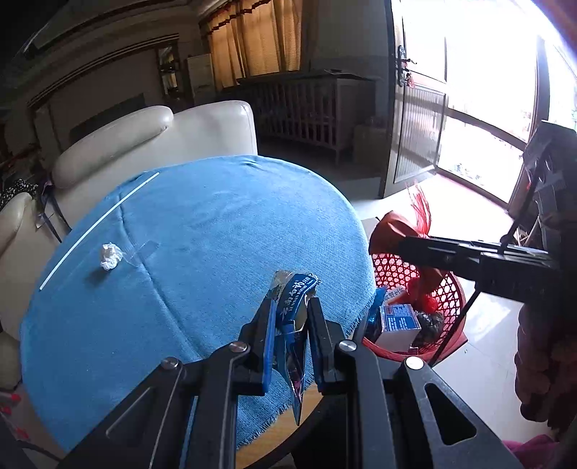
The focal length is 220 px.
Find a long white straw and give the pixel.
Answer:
(93, 227)

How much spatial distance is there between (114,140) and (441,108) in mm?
2239

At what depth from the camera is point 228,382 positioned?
2.38 inches

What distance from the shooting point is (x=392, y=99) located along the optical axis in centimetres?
102.6

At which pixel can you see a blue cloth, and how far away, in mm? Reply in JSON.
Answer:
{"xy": [216, 224], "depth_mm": 401}

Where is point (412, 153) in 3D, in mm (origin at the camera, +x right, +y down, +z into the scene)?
(974, -740, 1419)

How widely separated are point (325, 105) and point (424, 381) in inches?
81.11

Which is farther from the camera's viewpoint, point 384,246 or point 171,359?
point 384,246

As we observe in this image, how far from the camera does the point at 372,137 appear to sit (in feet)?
5.545

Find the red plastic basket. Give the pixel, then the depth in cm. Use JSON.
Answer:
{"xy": [450, 296], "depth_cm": 31.9}

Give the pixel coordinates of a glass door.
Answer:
(479, 101)

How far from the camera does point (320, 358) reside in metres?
0.076

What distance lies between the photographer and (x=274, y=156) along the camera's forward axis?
7.275 ft

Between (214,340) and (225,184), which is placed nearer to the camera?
(214,340)

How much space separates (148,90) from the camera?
288.1cm

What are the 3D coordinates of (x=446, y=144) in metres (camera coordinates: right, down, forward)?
(1.766, -1.151, 1.798)

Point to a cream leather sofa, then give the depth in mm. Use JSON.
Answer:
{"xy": [152, 144], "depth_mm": 644}

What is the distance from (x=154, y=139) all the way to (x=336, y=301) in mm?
817

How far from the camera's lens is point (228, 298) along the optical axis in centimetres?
27.7

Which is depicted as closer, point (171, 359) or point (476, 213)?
point (171, 359)

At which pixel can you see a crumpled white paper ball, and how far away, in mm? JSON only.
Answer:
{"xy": [108, 256], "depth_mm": 312}

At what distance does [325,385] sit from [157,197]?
614 mm

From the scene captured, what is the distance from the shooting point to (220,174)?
0.579 meters
